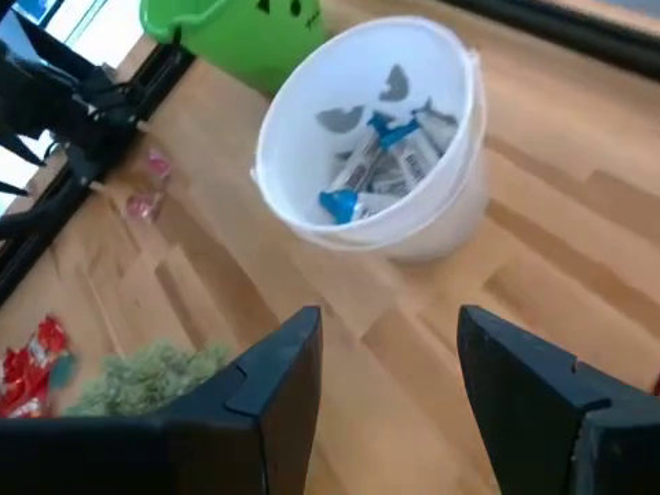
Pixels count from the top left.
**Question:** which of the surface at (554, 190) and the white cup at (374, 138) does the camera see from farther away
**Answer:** white cup at (374, 138)

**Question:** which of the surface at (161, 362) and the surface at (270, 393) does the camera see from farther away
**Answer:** surface at (161, 362)

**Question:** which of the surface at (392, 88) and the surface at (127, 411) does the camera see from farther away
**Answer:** surface at (392, 88)

